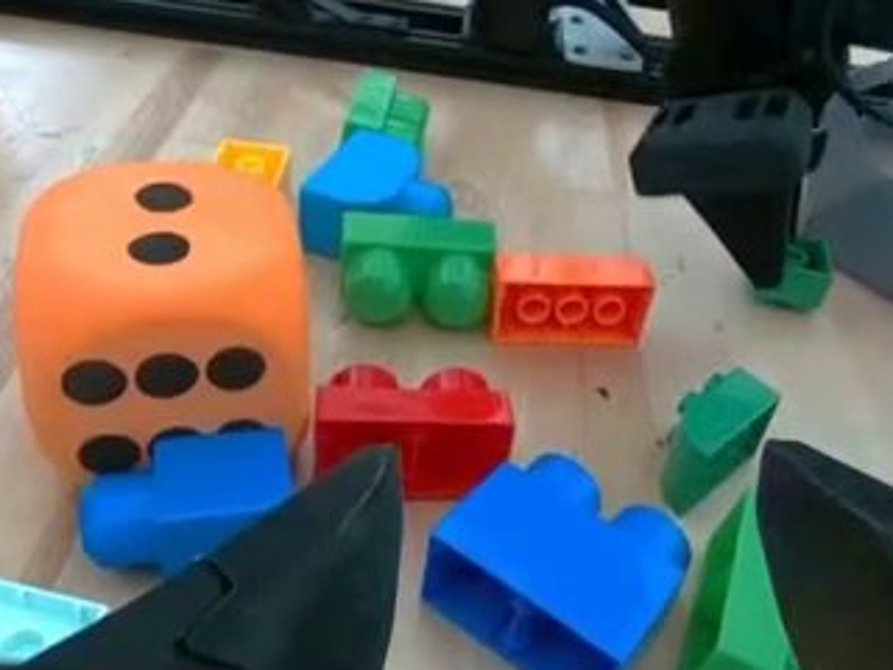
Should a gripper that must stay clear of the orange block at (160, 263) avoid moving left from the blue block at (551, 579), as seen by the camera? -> yes
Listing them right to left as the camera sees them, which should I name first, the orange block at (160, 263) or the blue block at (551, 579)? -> the blue block
